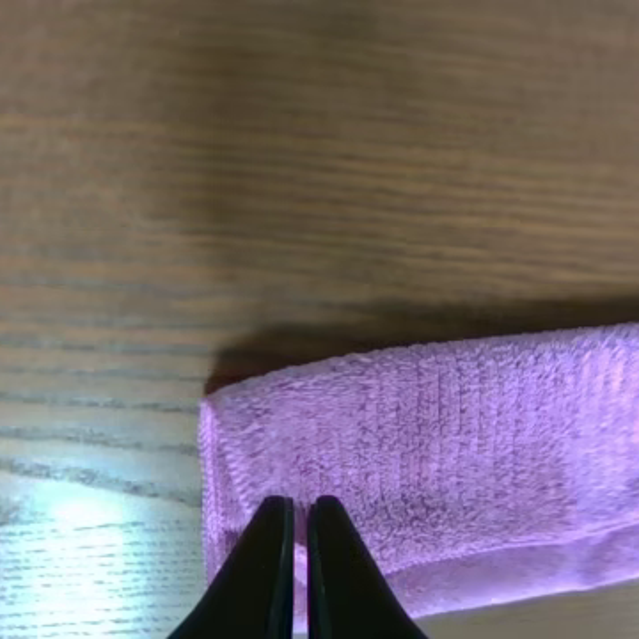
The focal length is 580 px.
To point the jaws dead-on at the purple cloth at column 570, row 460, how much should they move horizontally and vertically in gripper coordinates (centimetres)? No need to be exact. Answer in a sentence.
Go 11cm to the right and 7cm down.

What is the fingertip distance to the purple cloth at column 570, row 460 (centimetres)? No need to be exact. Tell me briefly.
My estimate: 17cm.

